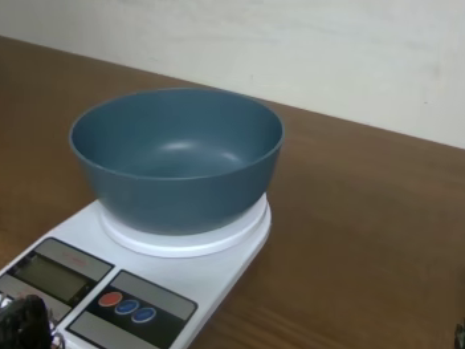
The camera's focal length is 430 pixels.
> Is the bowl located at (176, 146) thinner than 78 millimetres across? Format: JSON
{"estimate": false}
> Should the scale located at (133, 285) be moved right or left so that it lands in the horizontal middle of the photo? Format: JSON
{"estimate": "right"}
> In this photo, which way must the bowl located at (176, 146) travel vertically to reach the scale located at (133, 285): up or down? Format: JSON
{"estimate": "down"}
